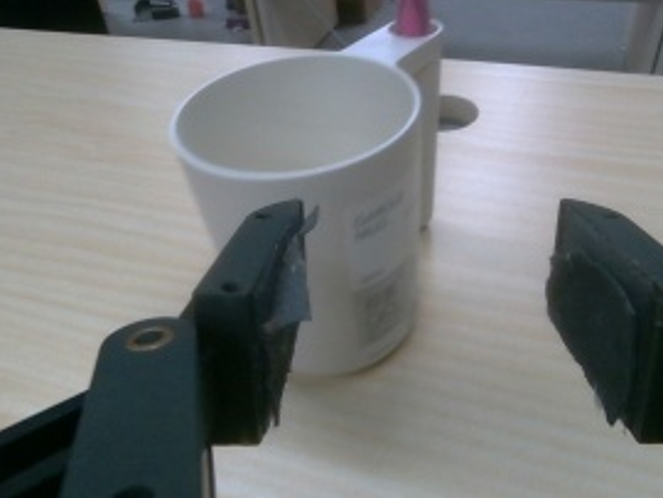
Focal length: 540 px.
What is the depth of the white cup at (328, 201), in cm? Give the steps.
Physical span ≈ 11.3 cm
Opposite edges: (272, 61), (389, 350)
Span in the image = √((389 − 272)² + (350 − 61)²) = 312 px
Depth = focal length × physical span ÷ span in the image = 540 × 11.3 ÷ 312 = 19.6 cm
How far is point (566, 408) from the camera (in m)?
0.19
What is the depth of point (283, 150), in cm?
20.3
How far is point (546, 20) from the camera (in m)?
2.20
